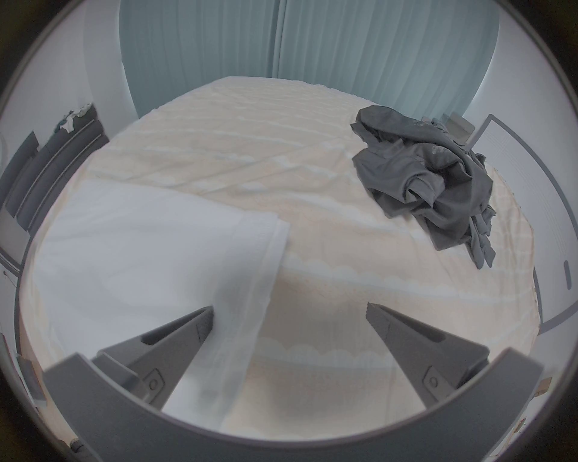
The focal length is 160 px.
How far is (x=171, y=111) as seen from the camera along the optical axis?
1.114ft

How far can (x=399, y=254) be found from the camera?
0.161 meters

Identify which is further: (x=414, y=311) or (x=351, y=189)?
(x=351, y=189)

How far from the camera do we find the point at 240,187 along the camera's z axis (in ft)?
0.583

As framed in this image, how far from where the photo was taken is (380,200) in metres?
0.196

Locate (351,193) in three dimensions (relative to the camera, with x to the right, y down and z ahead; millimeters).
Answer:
(86, -52, 200)

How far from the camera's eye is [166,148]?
221 mm

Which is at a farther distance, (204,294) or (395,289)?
(395,289)

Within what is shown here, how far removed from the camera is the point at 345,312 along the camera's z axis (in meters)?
0.122

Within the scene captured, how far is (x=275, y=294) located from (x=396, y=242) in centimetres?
15.6

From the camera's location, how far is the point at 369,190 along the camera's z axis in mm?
210

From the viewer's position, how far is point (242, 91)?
0.456m

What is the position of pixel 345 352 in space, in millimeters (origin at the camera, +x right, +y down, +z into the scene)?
(46, 100, 103)

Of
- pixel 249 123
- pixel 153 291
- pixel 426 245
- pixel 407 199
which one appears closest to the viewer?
pixel 153 291

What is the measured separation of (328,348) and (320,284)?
55 millimetres

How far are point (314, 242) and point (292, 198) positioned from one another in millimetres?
58

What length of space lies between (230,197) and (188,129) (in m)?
0.257

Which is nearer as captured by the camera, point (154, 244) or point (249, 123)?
point (154, 244)

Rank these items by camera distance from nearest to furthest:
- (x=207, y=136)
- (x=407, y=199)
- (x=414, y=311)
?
(x=414, y=311), (x=407, y=199), (x=207, y=136)

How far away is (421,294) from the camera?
0.136 m

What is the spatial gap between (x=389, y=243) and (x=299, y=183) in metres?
0.134

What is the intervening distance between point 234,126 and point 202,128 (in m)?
0.073

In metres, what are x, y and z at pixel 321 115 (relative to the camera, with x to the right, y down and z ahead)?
(0.091, -0.319, 0.366)
